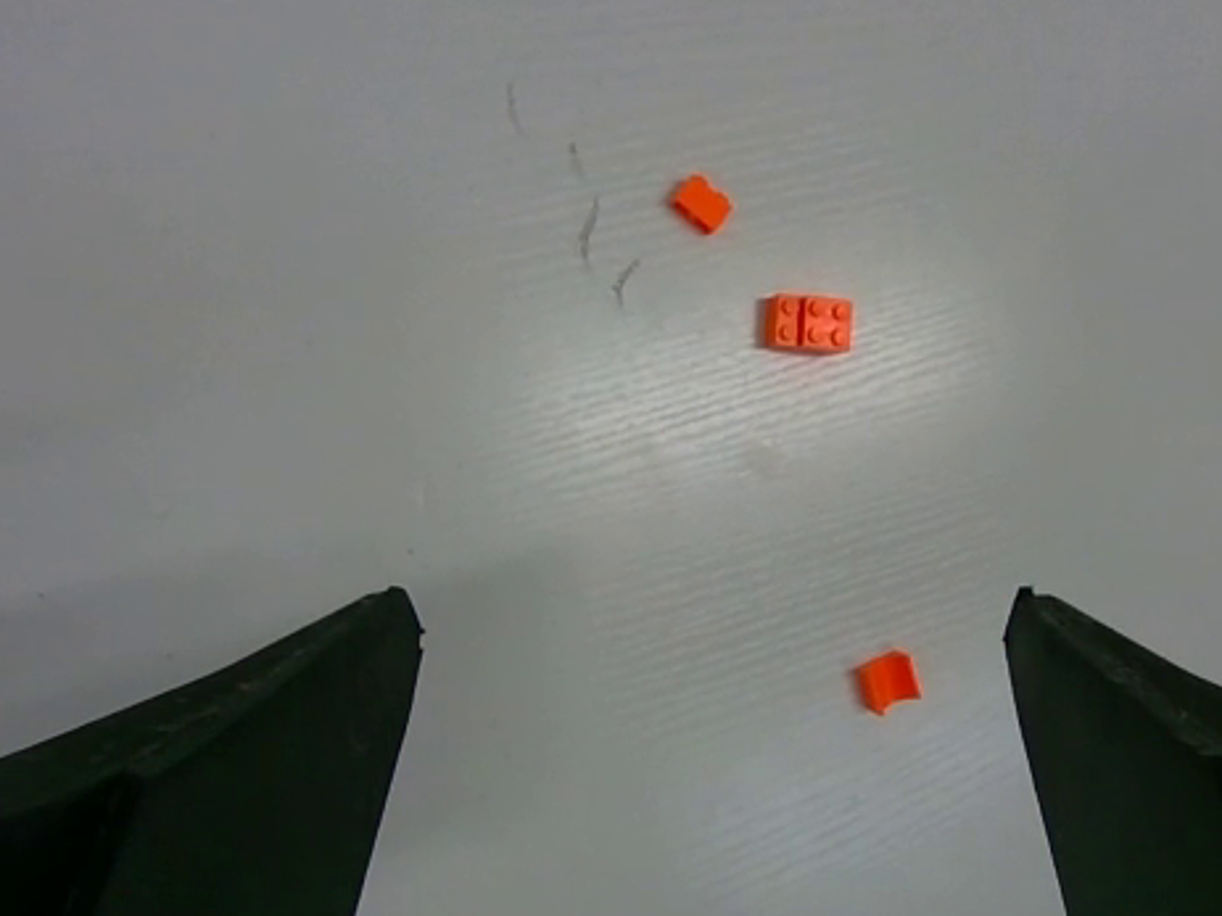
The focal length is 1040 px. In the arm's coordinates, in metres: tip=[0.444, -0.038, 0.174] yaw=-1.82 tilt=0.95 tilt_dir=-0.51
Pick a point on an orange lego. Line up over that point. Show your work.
Orange lego: pixel (695, 199)
Where the gripper would land: (543, 575)
Error right in the image ~ 0.044 m
Error up in the image ~ 0.112 m
Image right, in the arm's axes = (cos(yaw), sin(yaw)) = (cos(-1.82), sin(-1.82)) = (-0.247, -0.969)
Image up, in the arm's axes = (-sin(yaw), cos(yaw)) = (0.969, -0.247)
Move = error right * image right + error up * image up = 0.044 * (-0.247, -0.969) + 0.112 * (0.969, -0.247) = (0.098, -0.070) m
Target = tip + move = (0.444, -0.038) + (0.098, -0.070) = (0.542, -0.108) m
Length of the move = sqrt(0.098**2 + (-0.070)**2) = 0.120 m
Lined up before moving (within 0.02 m)? 0.120 >= 0.02, so no
